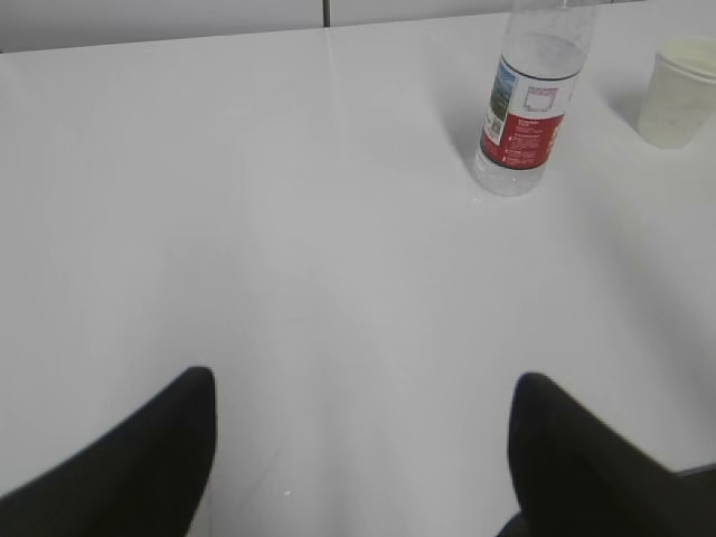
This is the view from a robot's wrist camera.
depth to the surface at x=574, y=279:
16.9 inches
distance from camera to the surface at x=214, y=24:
25.8 inches
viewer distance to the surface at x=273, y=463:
13.2 inches
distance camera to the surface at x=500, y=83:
17.8 inches
